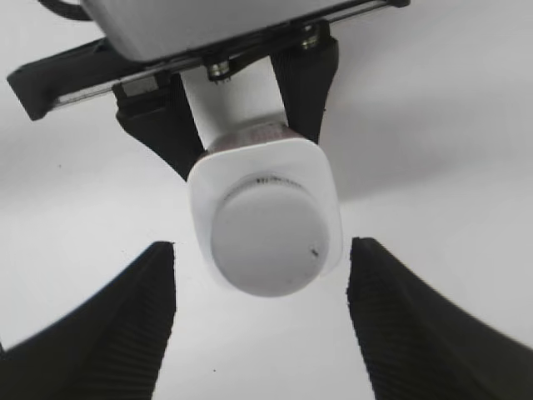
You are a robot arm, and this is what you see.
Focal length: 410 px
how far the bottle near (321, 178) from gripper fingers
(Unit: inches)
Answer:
roughly 2 inches
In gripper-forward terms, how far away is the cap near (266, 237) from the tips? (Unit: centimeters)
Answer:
roughly 1 centimeter
